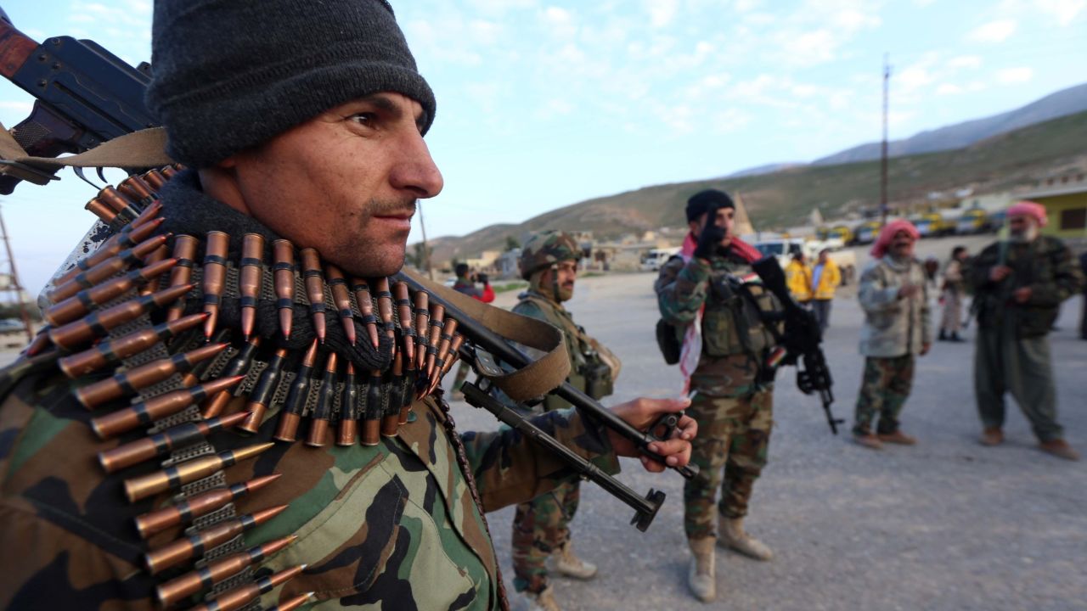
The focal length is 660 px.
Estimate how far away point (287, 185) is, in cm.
109.9
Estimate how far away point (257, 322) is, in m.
1.042
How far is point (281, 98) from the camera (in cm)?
105.7
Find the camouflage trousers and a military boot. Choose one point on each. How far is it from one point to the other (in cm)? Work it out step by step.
Camouflage trousers: at (725, 456), depth: about 276.1 cm
Military boot: at (702, 569), depth: about 262.6 cm
Gap in the image plane: about 43.9 cm
Depth gap = 276.1 - 262.6 = 13.5 cm
Straight-line distance = sqrt(gap in the image plane^2 + depth gap^2) = sqrt(43.9^2 + 13.5^2) = 45.9 cm
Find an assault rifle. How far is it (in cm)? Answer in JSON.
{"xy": [802, 339], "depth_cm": 301.5}
